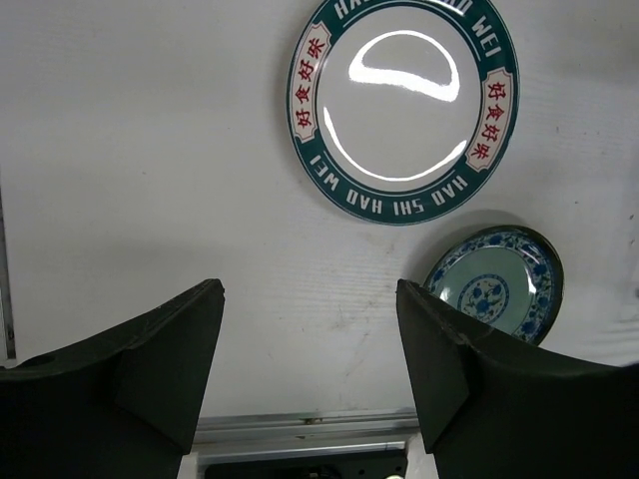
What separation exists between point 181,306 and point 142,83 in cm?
20.6

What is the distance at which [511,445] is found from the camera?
0.209ft

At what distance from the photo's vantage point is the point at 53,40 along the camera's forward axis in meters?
0.239

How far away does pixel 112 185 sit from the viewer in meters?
0.269

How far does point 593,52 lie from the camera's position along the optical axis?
0.323 meters

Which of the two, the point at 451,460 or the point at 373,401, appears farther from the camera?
the point at 373,401

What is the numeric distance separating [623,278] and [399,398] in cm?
26.3

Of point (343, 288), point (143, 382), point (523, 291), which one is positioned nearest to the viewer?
point (143, 382)

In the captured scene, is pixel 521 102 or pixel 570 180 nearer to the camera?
pixel 521 102

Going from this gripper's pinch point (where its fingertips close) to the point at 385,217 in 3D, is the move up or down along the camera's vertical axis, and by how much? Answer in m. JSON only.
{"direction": "up", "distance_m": 0.038}

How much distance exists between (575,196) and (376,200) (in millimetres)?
201

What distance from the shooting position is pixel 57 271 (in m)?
0.276

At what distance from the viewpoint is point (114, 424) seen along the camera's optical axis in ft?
0.241

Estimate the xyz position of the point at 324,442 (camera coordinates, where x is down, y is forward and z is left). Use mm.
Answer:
(190, 373, -2)

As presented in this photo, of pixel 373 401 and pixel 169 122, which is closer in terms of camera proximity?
pixel 169 122

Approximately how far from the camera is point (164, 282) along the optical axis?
29.6cm

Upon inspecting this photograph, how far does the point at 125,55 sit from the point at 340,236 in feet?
0.640

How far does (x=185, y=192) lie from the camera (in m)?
0.281

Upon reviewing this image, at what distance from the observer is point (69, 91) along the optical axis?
9.77 inches

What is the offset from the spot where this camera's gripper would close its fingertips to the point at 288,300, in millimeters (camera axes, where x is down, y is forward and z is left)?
(30, 173, 22)

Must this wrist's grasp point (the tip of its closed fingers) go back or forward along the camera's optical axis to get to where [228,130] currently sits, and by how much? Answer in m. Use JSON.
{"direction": "forward", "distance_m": 0.126}

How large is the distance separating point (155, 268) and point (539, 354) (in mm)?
273

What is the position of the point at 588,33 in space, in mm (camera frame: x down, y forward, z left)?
(-174, 317, -218)

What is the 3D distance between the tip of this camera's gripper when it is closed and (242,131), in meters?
0.169

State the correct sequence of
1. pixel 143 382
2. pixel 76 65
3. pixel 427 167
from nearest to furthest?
pixel 143 382
pixel 76 65
pixel 427 167

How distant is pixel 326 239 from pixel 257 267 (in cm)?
6.0

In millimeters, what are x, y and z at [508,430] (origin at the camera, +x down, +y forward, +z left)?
(30, 62, -30)
